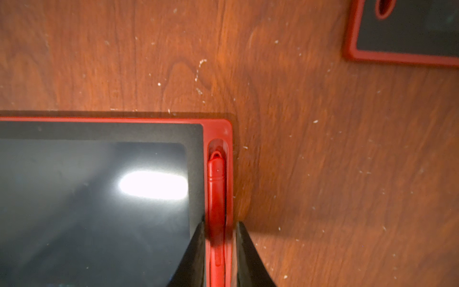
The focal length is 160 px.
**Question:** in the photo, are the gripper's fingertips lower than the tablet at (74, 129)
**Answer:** Yes.

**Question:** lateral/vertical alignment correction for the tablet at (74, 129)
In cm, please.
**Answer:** 8.1 cm to the left and 5.5 cm up, then it's aligned.

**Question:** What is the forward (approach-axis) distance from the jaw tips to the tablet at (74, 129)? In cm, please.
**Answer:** Roughly 1.7 cm ahead of the tips.

